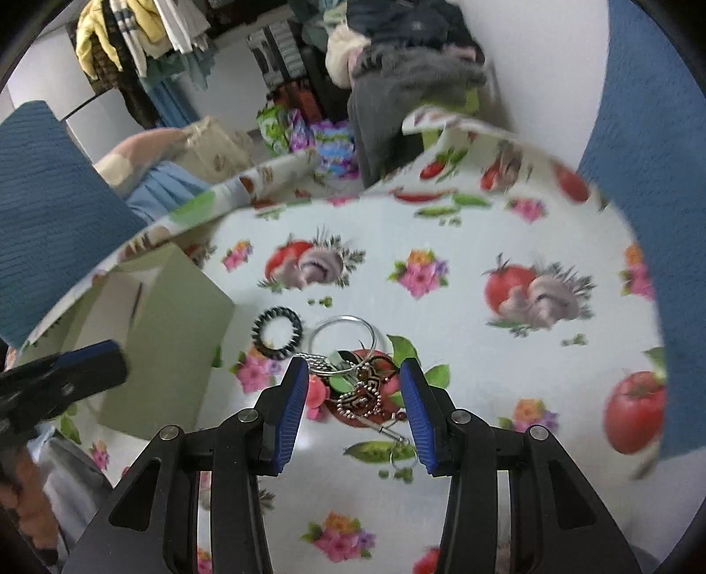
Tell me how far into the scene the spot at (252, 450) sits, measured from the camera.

~2.6 inches

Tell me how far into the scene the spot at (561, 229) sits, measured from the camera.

~9.2 inches

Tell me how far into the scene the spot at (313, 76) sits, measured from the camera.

~42.7 inches

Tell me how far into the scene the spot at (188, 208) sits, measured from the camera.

~14.9 inches

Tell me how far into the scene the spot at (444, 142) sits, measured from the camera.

~20.1 inches

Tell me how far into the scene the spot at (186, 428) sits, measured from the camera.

~8.4 inches

